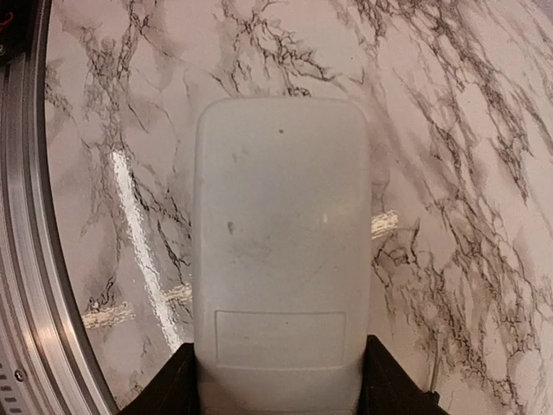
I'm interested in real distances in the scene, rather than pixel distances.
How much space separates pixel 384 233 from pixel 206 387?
157mm

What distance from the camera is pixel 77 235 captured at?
182 millimetres

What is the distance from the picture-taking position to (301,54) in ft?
0.704

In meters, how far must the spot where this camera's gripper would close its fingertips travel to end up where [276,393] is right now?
0.017

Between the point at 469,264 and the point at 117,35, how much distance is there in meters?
0.352

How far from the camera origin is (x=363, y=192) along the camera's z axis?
83mm

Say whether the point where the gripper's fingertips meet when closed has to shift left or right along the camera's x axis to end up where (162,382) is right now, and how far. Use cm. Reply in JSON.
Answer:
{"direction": "left", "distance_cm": 3.2}

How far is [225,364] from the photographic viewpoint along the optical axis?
79 millimetres

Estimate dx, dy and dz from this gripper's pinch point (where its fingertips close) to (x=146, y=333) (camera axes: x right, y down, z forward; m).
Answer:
(-0.085, 0.034, 0.081)

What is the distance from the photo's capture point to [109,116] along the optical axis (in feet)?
0.648

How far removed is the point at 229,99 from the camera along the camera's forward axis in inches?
3.44

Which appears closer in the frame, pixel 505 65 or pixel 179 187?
pixel 179 187

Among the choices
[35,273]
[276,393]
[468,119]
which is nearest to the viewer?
[276,393]

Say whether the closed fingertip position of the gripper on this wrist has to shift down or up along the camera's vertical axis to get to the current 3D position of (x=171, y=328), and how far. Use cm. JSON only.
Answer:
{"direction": "down", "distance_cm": 2.9}

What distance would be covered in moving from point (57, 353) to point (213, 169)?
8.09 inches

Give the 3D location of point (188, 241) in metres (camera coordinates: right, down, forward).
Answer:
(-0.052, 0.023, 0.187)

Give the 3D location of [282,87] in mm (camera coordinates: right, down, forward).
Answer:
(10, -87, 208)

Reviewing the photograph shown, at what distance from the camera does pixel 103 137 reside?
0.195 meters

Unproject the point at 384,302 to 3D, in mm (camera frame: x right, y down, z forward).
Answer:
(78, 66, 188)

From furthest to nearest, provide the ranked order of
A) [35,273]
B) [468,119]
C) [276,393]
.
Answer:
1. [468,119]
2. [35,273]
3. [276,393]

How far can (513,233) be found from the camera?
0.202 metres

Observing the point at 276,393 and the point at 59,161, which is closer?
the point at 276,393

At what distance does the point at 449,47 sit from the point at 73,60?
1.169ft

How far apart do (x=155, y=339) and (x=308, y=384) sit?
0.445 feet

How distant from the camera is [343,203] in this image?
0.082 metres

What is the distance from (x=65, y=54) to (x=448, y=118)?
345 mm

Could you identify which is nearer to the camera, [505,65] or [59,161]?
[59,161]
